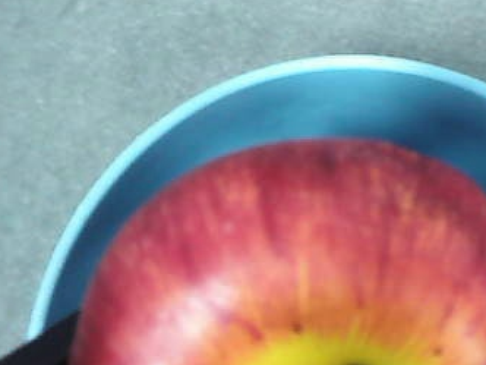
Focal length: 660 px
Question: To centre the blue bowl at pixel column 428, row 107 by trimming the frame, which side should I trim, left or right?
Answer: Left.

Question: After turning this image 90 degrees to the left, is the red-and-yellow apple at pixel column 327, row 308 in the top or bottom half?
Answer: Top.

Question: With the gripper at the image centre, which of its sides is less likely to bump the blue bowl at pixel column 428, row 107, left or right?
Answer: Left.

